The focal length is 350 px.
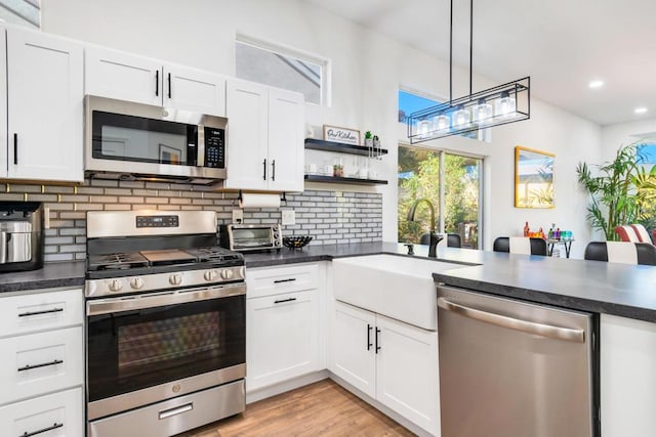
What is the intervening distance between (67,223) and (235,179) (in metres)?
1.03

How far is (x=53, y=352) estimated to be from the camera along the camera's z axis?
5.18 feet

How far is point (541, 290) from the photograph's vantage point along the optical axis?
51.6 inches

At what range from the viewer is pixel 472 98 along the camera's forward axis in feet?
7.98

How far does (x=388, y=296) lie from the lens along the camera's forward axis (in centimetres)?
192

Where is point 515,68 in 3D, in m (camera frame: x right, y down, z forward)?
(2.38, -1.92, 4.41)

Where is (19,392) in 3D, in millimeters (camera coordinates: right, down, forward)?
(-1338, 757, 1506)

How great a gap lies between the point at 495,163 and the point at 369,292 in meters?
3.79

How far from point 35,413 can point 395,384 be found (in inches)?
67.8

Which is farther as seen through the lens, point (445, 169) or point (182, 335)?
point (445, 169)

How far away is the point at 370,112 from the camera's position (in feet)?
11.7

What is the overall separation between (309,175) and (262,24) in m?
1.33

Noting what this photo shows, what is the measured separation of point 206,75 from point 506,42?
324 cm

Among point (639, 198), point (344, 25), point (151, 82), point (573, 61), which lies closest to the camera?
point (151, 82)

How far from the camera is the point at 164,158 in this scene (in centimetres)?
211

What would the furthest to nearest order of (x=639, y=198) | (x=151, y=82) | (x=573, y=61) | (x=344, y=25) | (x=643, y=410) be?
(x=639, y=198)
(x=573, y=61)
(x=344, y=25)
(x=151, y=82)
(x=643, y=410)

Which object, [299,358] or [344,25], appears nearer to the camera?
[299,358]

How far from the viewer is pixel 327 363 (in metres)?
2.46

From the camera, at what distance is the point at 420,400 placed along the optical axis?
1.78 metres

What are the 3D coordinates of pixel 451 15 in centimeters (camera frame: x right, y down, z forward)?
(105, -173, 296)

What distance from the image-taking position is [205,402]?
1.93m

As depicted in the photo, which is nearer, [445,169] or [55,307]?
[55,307]

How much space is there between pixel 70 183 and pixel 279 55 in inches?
77.6
